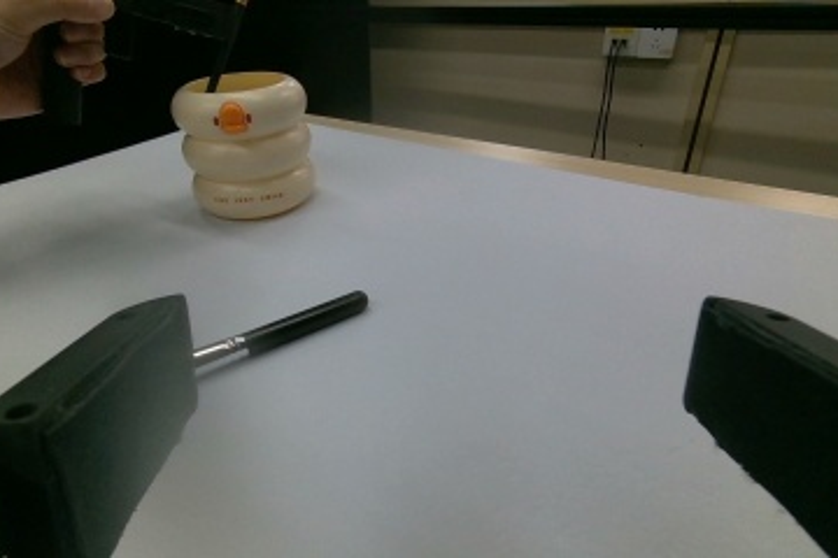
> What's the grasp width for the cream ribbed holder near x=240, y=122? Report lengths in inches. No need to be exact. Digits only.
4
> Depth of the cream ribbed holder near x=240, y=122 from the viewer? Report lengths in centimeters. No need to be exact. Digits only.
36
